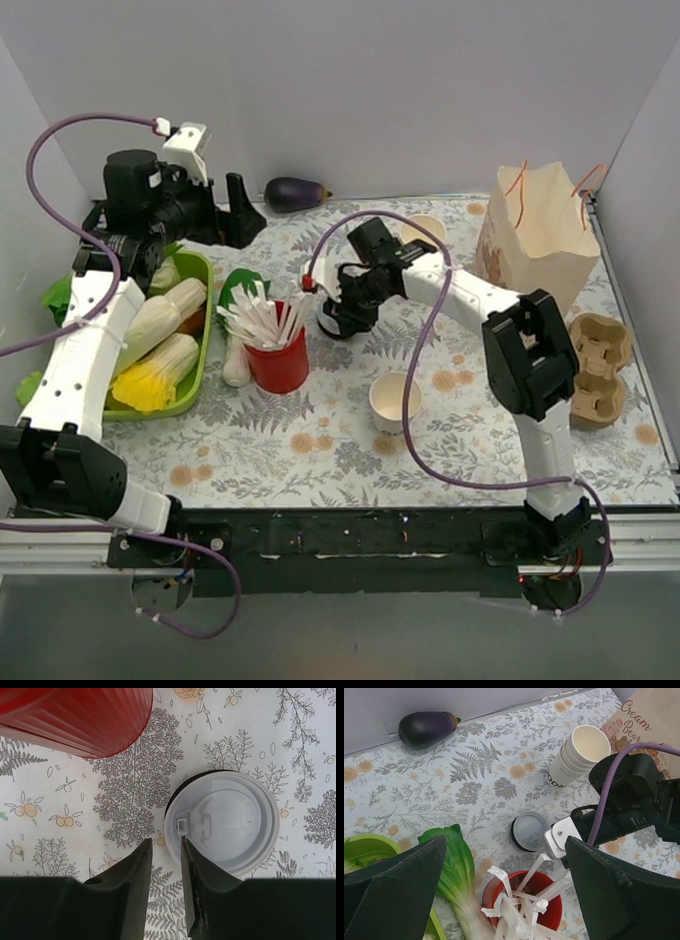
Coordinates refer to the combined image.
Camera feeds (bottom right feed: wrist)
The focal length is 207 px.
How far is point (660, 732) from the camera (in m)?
0.405
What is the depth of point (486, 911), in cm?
24.8
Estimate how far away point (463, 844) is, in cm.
39.3
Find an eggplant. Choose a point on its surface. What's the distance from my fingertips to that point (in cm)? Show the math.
Where the fingertips would meet: pixel (506, 840), depth ≈ 14.9 cm
Eggplant: pixel (428, 727), depth ≈ 45.2 cm
Ahead = object depth - fingertip depth = 45.2 - 14.9 = 30.3 cm
Right of the fingertips ≈ -17.4 cm
Down from the fingertips ≈ -21.3 cm
Distance = √(ahead² + right² + down²) = √(30.3² + (-17.4)² + (-21.3)²) = 40.9 cm
